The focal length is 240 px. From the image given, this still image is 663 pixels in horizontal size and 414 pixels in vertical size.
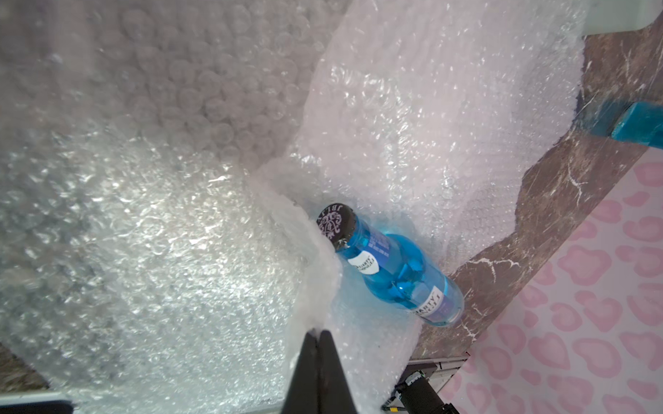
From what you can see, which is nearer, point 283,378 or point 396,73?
point 396,73

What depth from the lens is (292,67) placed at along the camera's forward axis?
0.124m

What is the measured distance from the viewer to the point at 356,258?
0.520ft

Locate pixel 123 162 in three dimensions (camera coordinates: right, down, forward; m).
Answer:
(-0.095, -0.019, 0.105)

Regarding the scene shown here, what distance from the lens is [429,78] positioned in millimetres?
170

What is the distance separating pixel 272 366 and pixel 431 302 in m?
0.164

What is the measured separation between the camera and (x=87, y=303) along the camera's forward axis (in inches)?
4.92

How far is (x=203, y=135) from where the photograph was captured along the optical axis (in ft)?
0.384

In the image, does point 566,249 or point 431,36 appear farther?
point 566,249

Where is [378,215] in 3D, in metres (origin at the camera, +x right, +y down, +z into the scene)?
(0.040, 0.007, 0.210)

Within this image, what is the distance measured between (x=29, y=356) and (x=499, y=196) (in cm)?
43.0

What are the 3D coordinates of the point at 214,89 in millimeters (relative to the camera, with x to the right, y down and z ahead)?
(-55, -52, 111)

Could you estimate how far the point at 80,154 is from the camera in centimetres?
9.6

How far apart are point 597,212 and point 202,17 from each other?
871mm

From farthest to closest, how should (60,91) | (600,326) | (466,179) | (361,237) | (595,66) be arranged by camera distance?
(600,326) > (595,66) > (466,179) > (361,237) > (60,91)

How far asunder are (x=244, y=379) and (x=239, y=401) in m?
0.034

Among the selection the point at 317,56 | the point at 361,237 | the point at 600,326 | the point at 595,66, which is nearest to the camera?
the point at 317,56

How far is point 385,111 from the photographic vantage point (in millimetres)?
164

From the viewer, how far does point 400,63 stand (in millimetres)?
153

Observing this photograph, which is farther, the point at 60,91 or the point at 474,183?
the point at 474,183

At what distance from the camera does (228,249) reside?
153mm

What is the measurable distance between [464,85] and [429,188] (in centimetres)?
8.0

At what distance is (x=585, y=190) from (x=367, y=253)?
565 millimetres
